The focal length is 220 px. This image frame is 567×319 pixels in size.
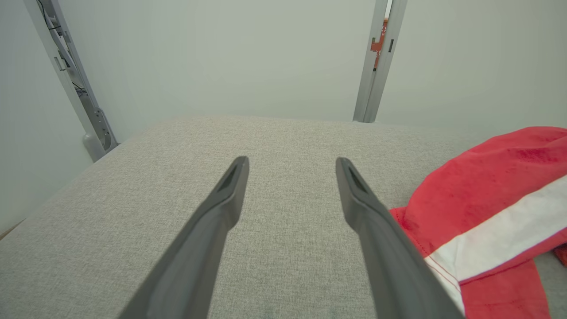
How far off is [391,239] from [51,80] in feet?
2.61

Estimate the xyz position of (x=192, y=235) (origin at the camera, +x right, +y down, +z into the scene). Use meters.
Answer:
(-0.028, 0.025, 0.065)

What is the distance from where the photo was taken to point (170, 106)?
808 millimetres

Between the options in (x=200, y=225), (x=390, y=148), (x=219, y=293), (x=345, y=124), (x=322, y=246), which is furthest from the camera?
(x=345, y=124)

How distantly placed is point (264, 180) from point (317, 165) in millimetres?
81

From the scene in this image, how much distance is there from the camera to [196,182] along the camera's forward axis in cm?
28.0

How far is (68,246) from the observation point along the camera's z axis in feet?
0.67

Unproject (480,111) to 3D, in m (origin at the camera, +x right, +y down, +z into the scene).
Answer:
(0.650, -0.136, 0.693)

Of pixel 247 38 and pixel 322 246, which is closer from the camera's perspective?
pixel 322 246

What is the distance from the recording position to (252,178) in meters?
0.28

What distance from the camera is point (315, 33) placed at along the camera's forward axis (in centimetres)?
62.6

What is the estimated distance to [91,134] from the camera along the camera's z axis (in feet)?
2.11

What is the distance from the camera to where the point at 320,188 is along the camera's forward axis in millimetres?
267

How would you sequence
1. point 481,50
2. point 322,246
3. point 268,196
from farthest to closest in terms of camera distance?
1. point 481,50
2. point 268,196
3. point 322,246

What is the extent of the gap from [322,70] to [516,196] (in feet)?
1.88

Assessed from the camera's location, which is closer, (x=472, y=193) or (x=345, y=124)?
(x=472, y=193)

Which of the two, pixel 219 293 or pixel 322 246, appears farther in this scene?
pixel 322 246

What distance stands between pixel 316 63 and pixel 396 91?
27.3cm

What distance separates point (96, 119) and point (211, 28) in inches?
24.59

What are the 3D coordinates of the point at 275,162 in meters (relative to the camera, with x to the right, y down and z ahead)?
(-0.012, 0.015, 0.310)

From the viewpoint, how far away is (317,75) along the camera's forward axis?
692 millimetres

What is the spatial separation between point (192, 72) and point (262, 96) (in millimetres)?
252

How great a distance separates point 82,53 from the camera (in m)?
0.72
